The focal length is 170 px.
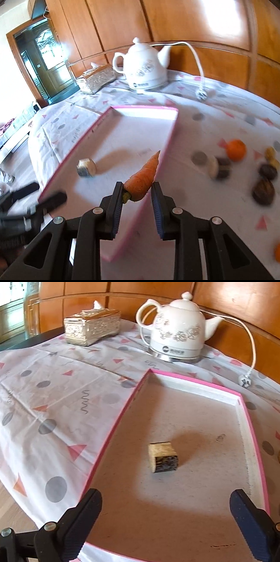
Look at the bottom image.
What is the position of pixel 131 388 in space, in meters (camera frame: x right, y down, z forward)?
(-0.016, -0.062, 0.323)

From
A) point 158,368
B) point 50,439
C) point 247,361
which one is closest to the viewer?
point 50,439

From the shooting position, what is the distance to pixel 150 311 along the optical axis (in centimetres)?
49.1

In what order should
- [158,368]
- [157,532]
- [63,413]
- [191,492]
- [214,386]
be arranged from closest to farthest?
1. [157,532]
2. [191,492]
3. [63,413]
4. [214,386]
5. [158,368]

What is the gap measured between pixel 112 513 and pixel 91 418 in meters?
0.148

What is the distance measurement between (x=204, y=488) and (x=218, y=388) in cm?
20.5

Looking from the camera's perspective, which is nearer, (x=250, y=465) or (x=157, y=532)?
(x=157, y=532)

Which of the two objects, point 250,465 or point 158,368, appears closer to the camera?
point 250,465

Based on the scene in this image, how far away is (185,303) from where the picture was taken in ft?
1.192

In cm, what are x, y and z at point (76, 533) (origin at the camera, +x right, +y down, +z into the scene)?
(-3.5, 5.4, 7.0)

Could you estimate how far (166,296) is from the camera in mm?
494

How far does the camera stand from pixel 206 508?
16.0 centimetres

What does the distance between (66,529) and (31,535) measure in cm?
2.2

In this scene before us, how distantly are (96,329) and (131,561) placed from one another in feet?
1.884

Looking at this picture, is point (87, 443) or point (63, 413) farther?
point (63, 413)

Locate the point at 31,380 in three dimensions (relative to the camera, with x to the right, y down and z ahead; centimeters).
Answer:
(-25.3, -10.0, 33.7)

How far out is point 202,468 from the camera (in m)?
0.199

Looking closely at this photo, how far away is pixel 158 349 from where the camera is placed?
43.7 centimetres

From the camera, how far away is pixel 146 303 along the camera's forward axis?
0.400 meters

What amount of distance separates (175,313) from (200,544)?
460mm

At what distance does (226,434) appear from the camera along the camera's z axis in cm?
24.7

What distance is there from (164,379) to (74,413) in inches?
6.90

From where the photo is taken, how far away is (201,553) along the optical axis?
0.124 metres
